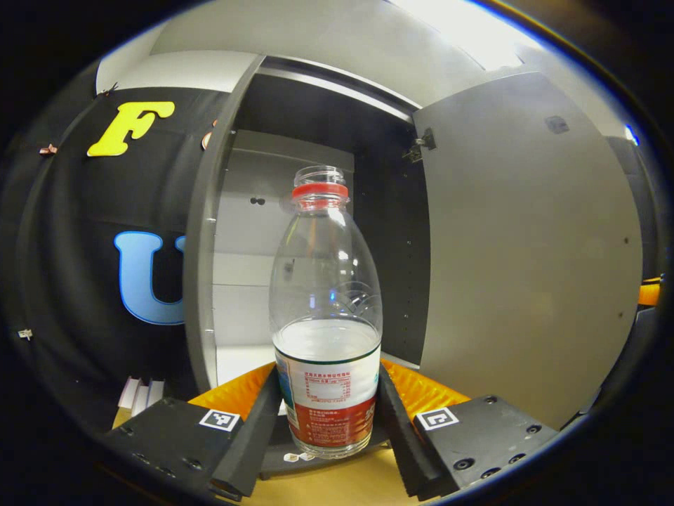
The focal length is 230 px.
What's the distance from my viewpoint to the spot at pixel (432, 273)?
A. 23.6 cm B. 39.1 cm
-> B.
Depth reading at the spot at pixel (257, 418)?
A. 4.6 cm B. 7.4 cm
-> B.
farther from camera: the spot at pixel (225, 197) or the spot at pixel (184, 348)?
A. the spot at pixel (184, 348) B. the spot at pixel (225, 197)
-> A.
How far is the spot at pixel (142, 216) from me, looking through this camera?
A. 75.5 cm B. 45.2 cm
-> B.
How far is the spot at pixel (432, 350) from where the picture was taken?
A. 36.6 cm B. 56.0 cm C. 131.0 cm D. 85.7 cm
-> A.
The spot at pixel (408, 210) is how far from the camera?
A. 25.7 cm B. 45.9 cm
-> B.
